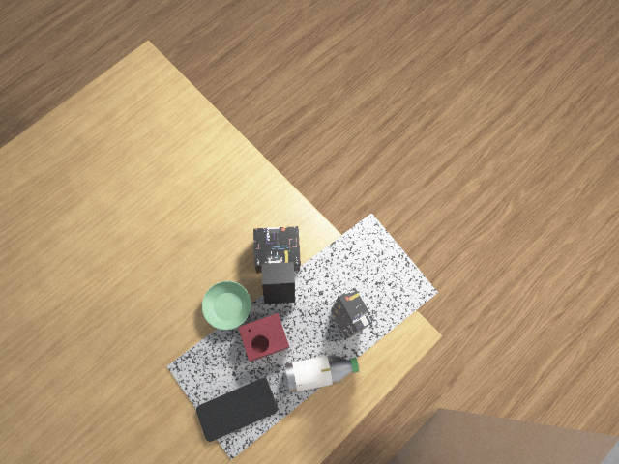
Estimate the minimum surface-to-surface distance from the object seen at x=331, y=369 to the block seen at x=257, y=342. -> 2.9 centimetres
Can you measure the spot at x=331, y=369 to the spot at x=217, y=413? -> 24.7 centimetres
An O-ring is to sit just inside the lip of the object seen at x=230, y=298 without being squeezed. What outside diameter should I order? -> 9.9 centimetres
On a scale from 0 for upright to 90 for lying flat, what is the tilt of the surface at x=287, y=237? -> 90°
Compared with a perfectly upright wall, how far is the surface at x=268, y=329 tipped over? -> 90°
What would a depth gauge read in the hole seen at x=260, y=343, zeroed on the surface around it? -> 2.5 centimetres
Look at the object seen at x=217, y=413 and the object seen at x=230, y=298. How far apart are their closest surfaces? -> 11.6 centimetres
